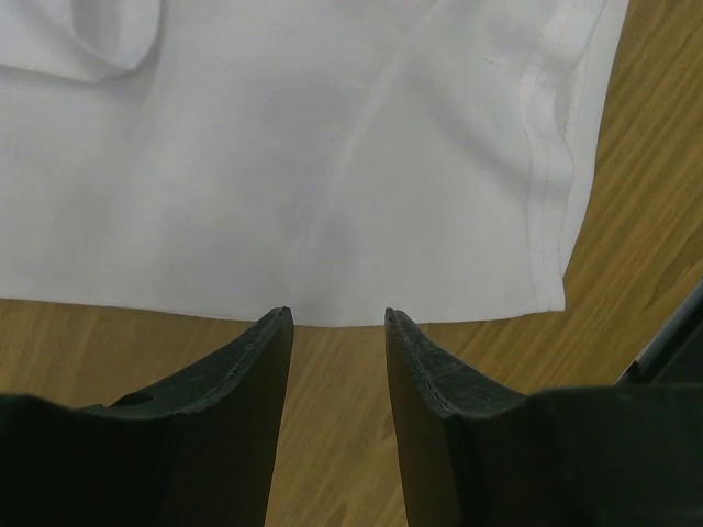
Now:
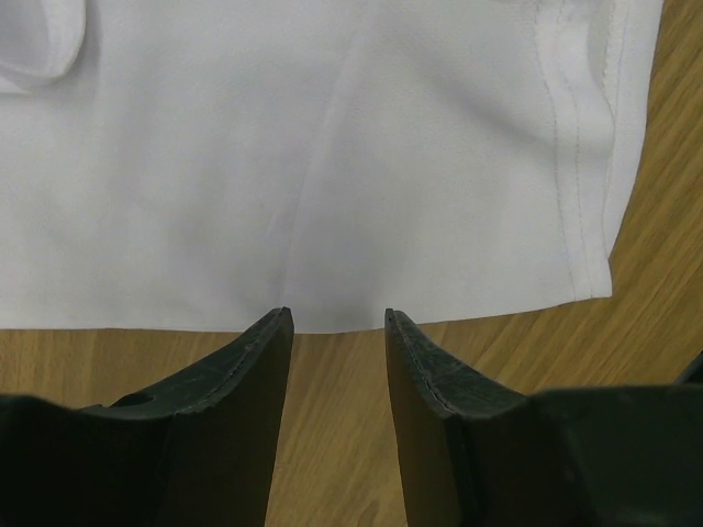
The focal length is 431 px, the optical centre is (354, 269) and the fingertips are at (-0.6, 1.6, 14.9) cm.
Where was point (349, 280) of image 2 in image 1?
[351, 279]
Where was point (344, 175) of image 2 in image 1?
[358, 186]
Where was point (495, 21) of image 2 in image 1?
[491, 79]
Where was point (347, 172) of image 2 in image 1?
[361, 185]
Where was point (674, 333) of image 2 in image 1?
[609, 348]
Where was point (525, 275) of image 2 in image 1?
[497, 287]
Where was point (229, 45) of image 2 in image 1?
[274, 66]
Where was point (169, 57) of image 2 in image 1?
[222, 69]
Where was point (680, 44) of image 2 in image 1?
[619, 115]
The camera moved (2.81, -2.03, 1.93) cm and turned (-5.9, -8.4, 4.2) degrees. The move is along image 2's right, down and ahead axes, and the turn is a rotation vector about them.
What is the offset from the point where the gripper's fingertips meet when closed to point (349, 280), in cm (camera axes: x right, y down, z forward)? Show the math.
Match in image 1: (351, 279)
Lens distortion: small
Without the rotation = (351, 279) rotated by (5.9, 8.4, -4.2) degrees = (414, 232)
Parallax in x = 414 − 349 = 65 px
Pixels from centre = 414 − 354 = 60 px
Depth = (focal length × move right − pixels from centre × move ahead) ÷ parallax = (431 × 2.81 − 60 × 1.93) ÷ 65 = (1211.11 − 115.8) ÷ 65 = 1095.31 ÷ 65 = 16.9 cm
Right of the camera = (x − centre x) × depth ÷ focal length = (349 − 354) × 16.9 ÷ 431 = -0.2 cm
Down from the camera = (y − centre y) × depth ÷ focal length = (280 − 269) × 16.9 ÷ 431 = 0.4 cm
From the fingertips = (right, down, depth) − fingertips = (-0.2, 0.4, 16.9) − (-0.6, 1.6, 14.9) = (0.4, -1.2, 2.0) cm
Between the fingers? no
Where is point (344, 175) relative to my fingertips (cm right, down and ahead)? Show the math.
Match in image 1: (358, 186)
Lens distortion: small
Without the rotation = (358, 186) rotated by (5.9, 8.4, -4.2) degrees = (415, 135)
Parallax in x = 415 − 344 = 71 px
Pixels from centre = 415 − 354 = 61 px
Depth = (focal length × move right − pixels from centre × move ahead) ÷ parallax = (431 × 2.81 − 61 × 1.93) ÷ 71 = (1211.11 − 117.73) ÷ 71 = 1093.38 ÷ 71 = 15.4 cm
Right of the camera = (x − centre x) × depth ÷ focal length = (344 − 354) × 15.4 ÷ 431 = -0.4 cm
Down from the camera = (y − centre y) × depth ÷ focal length = (175 − 269) × 15.4 ÷ 431 = -3.4 cm
From the fingertips = (right, down, depth) − fingertips = (-0.4, -3.4, 15.4) − (-0.6, 1.6, 14.9) = (0.2, -5.0, 0.5) cm
Between the fingers? no
